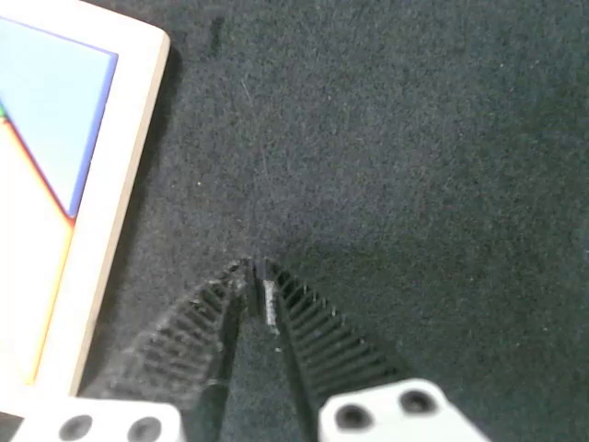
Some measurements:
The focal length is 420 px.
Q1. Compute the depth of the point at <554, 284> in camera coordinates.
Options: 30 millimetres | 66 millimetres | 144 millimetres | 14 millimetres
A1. 144 millimetres

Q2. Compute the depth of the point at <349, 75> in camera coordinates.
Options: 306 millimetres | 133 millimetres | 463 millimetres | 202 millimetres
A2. 133 millimetres

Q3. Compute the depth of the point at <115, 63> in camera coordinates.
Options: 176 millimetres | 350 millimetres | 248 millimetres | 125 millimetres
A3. 125 millimetres

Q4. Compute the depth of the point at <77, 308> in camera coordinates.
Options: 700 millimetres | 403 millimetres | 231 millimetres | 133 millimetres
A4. 133 millimetres

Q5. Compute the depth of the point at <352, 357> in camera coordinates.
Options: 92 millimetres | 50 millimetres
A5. 92 millimetres

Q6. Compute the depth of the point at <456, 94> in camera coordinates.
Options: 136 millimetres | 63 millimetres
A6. 136 millimetres

